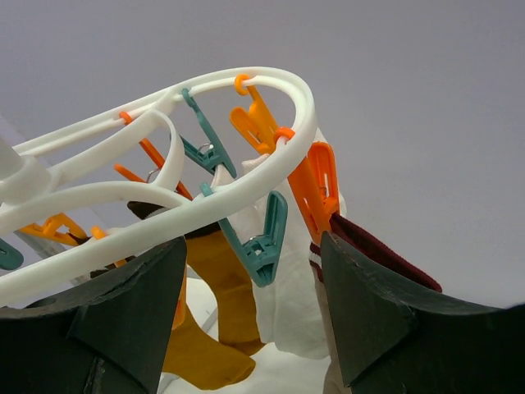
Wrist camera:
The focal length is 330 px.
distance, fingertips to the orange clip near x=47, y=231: 139 millimetres
